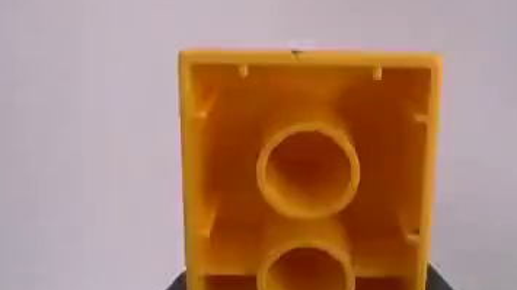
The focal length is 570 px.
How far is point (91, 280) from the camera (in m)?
0.287
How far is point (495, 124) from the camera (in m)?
0.553
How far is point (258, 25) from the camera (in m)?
0.433
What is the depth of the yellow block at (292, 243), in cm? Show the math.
Real size: about 3.1 cm
Edges: (185, 243), (428, 243)
Size in pixels = 428 - 185 = 243 px
Distance from the camera = focal length * real size / size in pixels = 570 * 3.1 / 243 = 7.3 cm
